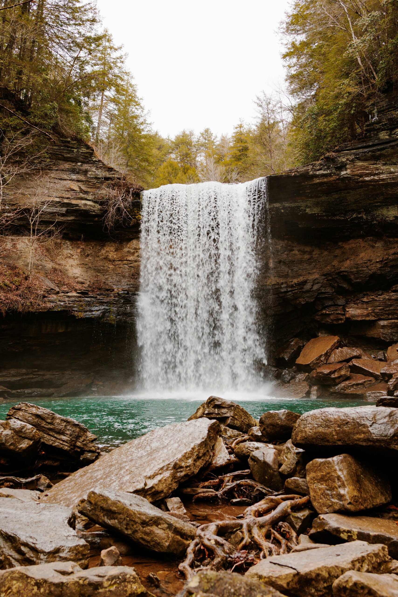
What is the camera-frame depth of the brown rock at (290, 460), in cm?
347.1
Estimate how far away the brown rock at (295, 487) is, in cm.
321.1
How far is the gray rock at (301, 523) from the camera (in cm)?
274.6
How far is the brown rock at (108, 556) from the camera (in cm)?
226.6
